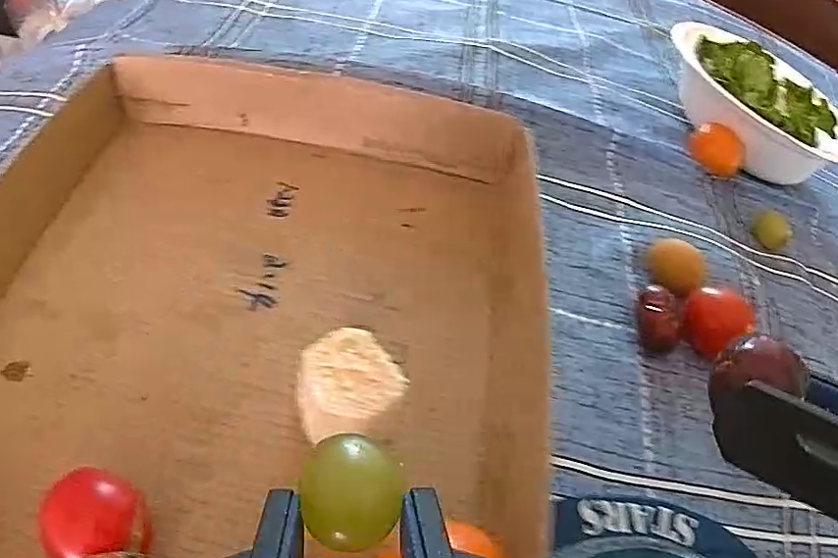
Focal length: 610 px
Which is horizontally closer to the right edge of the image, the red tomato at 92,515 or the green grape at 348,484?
the green grape

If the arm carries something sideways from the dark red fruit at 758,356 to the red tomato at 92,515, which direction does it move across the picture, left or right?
left

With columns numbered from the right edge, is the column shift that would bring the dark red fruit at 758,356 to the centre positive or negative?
positive

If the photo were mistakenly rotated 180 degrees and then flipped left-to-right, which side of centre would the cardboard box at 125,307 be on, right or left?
left

